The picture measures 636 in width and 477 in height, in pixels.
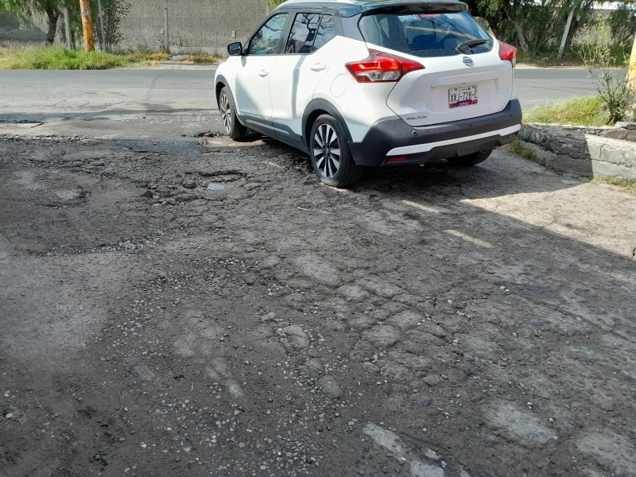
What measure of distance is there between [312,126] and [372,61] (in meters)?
1.22

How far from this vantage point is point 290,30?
268 inches

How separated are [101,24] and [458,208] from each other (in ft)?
68.4

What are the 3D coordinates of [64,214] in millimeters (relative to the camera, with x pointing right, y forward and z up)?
(-2360, 5488, 226)

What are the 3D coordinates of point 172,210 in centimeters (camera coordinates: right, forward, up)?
(-140, 566, 27)

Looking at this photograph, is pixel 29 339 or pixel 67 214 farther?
pixel 67 214

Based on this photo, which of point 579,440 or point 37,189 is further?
point 37,189

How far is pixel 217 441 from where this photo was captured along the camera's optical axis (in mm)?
2762

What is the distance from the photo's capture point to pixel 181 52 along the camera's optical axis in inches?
943

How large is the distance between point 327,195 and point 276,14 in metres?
2.65

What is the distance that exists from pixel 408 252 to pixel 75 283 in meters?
2.53

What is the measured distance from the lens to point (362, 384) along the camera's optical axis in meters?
3.19

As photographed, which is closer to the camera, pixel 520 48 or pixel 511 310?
pixel 511 310

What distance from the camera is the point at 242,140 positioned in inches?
330

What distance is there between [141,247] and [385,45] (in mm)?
2911

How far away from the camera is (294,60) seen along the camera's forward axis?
6.58 m

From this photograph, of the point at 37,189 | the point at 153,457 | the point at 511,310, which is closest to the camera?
the point at 153,457

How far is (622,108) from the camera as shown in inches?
291

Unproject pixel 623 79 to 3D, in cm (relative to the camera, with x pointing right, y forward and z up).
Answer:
(403, 777, 210)

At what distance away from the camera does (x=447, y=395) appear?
10.2 ft

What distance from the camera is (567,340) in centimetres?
358

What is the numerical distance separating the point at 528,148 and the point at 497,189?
1510 mm

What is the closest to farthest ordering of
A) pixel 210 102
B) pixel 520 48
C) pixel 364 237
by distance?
1. pixel 364 237
2. pixel 210 102
3. pixel 520 48
